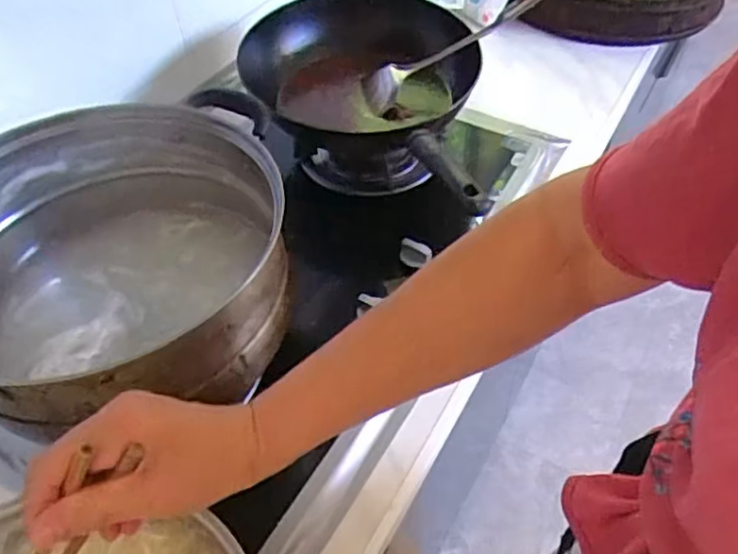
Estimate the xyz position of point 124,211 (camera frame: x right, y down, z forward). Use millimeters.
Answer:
(-258, -70, 731)

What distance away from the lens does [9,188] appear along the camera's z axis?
0.68m

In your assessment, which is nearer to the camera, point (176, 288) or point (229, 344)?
point (229, 344)

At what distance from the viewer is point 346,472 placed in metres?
0.63

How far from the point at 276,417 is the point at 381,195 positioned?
21.58 inches

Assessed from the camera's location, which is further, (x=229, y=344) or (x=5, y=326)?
(x=5, y=326)

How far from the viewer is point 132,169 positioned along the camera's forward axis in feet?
2.33

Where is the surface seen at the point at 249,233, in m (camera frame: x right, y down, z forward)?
(-0.127, -0.048, 0.728)

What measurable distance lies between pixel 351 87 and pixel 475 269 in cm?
59.3

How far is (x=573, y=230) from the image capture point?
37.6cm

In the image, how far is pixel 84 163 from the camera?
699 mm

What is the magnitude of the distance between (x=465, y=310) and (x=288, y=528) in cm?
33.8

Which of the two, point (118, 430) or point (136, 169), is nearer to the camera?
point (118, 430)

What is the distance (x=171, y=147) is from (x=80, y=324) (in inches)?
7.82

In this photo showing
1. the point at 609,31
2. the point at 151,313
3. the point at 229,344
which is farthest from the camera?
the point at 609,31

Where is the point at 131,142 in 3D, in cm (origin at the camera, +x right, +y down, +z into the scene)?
(-23.6, -13.6, 68.9)

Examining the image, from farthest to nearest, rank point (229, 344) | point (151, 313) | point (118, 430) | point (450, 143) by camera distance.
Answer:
point (450, 143) → point (151, 313) → point (229, 344) → point (118, 430)

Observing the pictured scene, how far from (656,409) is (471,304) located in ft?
3.97

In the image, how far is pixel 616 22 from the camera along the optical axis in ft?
3.31

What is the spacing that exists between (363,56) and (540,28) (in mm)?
308

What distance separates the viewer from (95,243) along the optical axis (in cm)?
71.6

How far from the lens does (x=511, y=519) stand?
1299mm

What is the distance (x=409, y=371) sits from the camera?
1.296 feet
